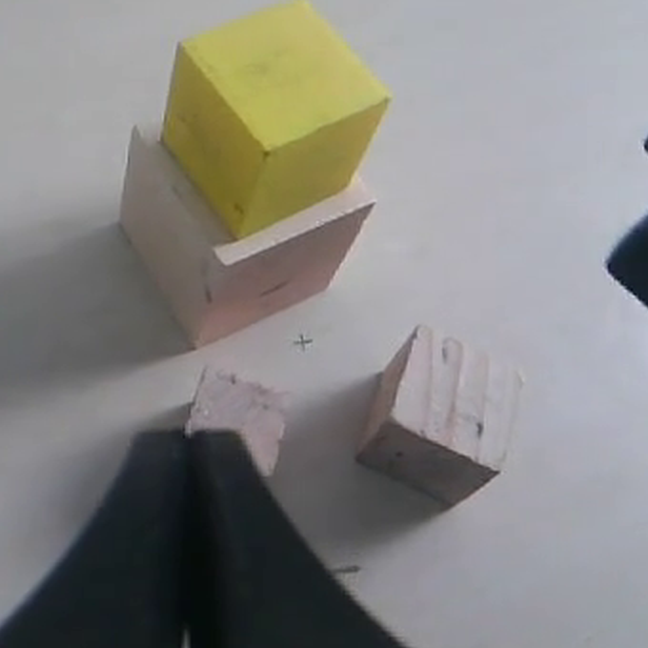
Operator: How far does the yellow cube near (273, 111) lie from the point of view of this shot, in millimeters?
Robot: Approximately 343 mm.
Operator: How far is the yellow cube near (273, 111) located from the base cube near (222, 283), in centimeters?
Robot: Approximately 8.2 cm.
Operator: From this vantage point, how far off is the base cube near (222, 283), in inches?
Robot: The base cube near (222, 283) sits about 15.4 in away.
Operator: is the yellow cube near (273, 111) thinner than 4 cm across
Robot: nope
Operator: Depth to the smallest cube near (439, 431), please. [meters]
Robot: 0.385 m.
